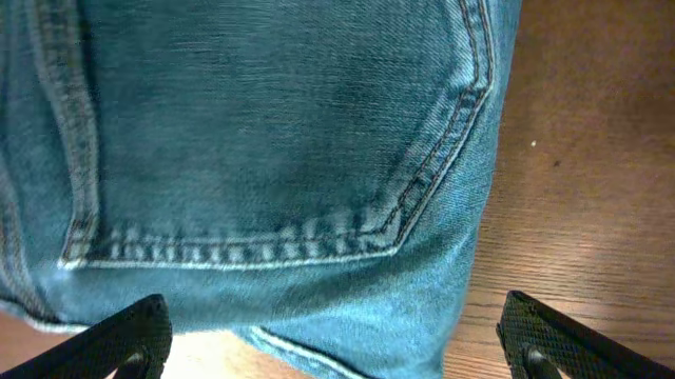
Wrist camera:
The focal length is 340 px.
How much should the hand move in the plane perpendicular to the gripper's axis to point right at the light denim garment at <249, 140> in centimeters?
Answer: left: 2.9cm / up: 3.7cm
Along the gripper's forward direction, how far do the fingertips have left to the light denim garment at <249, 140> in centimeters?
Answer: 3.9cm
